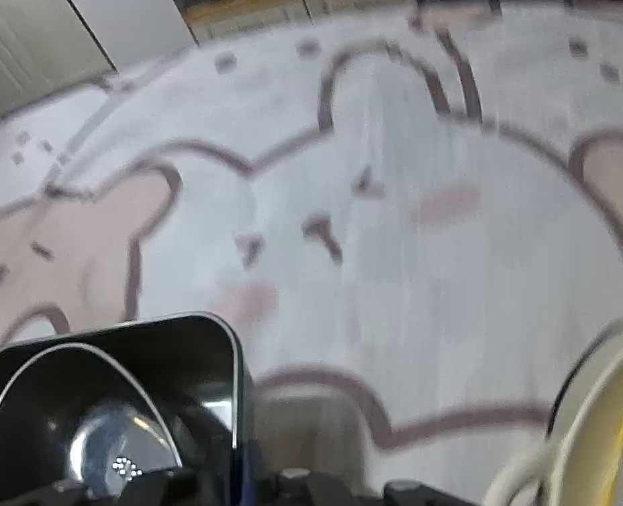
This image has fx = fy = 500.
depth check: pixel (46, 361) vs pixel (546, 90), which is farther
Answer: pixel (546, 90)
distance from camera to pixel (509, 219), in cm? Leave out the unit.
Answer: 29.1
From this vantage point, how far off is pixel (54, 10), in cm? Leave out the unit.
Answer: 190.4
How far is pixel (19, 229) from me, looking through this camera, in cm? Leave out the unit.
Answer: 42.2
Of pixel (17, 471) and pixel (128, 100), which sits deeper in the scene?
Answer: pixel (128, 100)
